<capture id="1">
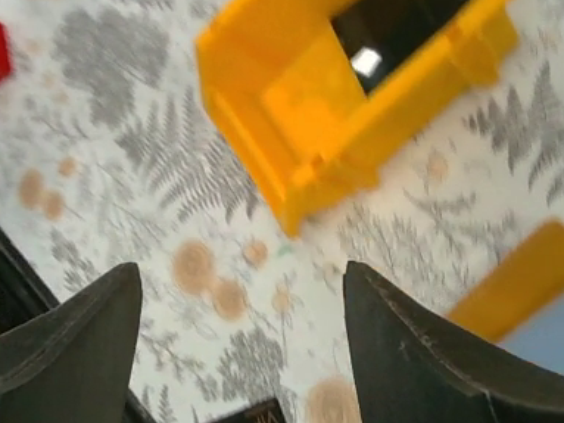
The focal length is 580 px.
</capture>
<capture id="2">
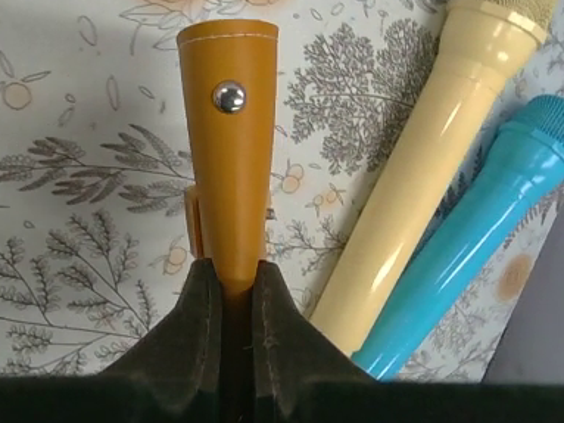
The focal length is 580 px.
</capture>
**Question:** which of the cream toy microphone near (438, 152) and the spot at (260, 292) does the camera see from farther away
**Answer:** The cream toy microphone near (438, 152)

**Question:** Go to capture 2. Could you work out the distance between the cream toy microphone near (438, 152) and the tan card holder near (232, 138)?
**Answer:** 0.193 meters

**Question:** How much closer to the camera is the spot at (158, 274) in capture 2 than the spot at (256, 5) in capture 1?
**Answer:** 0.082 meters

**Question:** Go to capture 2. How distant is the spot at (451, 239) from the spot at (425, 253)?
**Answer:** 0.017 meters

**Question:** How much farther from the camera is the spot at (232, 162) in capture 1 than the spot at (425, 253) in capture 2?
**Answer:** 0.073 meters

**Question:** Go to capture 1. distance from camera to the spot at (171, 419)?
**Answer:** 0.428 meters

